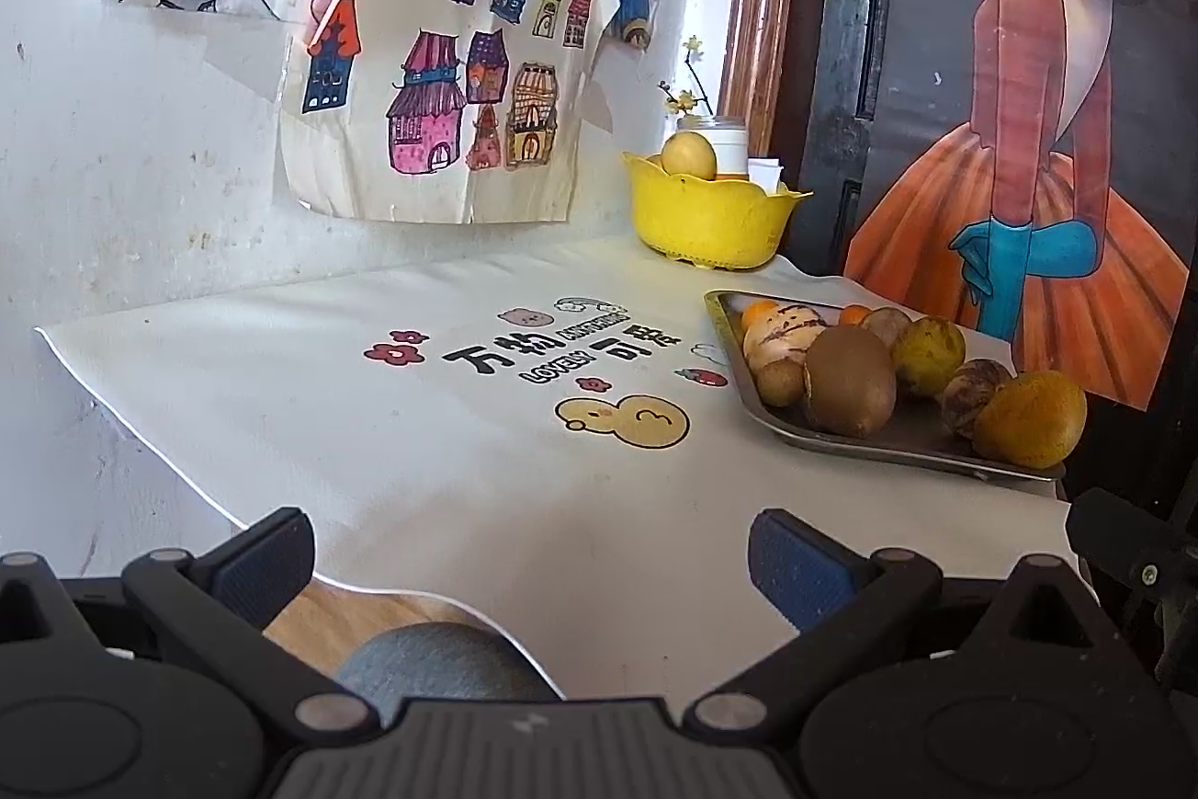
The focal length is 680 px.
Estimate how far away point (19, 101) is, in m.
0.257
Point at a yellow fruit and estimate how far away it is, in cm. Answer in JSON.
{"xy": [1032, 423], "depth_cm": 28.2}
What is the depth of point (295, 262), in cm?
45.1
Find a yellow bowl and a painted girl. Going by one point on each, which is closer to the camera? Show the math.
Yellow bowl: pixel (710, 223), depth ≈ 68.3 cm
Painted girl: pixel (1007, 236), depth ≈ 84.6 cm
Compare the depths: 68.3 < 84.6
Closer to the camera: yellow bowl
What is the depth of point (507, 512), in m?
0.234
